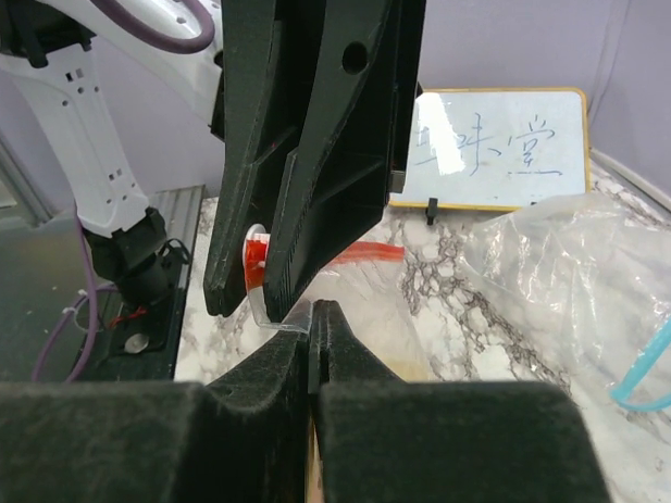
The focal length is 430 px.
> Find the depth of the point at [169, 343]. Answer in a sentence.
From the viewpoint of this photo, the point at [169, 343] is 53.2 centimeters away.
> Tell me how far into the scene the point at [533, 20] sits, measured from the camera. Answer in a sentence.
Relative to the camera, the point at [533, 20] sits at a depth of 69.8 centimeters.
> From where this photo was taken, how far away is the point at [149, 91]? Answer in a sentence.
The camera is separated from the point at [149, 91] by 69.7 centimeters.
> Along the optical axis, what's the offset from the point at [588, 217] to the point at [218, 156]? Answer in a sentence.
Seen from the camera, the point at [218, 156] lies further off than the point at [588, 217] by about 32.0 centimeters.
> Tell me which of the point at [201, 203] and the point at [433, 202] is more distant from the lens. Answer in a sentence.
Looking at the point at [201, 203] and the point at [433, 202], the one further back is the point at [201, 203].
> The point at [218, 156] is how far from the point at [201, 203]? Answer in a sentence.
Between the point at [201, 203] and the point at [218, 156], the distance is 9.2 centimeters.
